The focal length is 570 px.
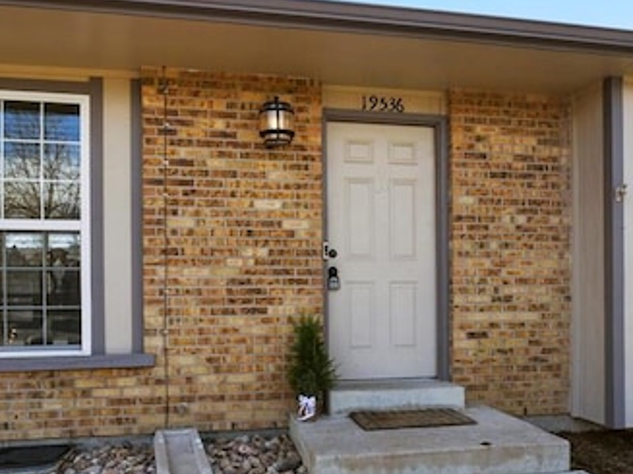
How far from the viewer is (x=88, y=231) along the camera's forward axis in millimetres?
4156

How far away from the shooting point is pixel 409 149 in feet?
15.1

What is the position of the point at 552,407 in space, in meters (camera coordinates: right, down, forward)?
(1.93, 1.39, 4.46)

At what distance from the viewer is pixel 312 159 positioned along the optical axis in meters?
4.36

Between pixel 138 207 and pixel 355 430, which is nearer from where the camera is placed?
pixel 355 430

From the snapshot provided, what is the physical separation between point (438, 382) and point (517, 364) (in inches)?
28.3

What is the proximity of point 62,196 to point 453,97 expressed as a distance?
3023mm

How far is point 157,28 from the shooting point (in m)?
3.60

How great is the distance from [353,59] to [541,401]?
301 centimetres

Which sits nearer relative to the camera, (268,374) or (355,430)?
(355,430)

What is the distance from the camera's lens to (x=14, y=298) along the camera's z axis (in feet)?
13.5

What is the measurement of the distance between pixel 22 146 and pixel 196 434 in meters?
2.37

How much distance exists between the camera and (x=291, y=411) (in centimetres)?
413

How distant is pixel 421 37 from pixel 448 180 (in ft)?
3.98

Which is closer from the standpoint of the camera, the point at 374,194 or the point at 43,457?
the point at 43,457

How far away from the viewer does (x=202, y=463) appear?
11.0 ft

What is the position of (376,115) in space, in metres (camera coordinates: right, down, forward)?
(0.47, -0.93, 4.53)

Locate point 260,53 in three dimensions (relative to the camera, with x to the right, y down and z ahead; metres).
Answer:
(-0.37, -1.22, 3.98)

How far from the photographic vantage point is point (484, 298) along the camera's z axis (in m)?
4.45

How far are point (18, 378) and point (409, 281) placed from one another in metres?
2.91

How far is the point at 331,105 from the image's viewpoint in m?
4.49
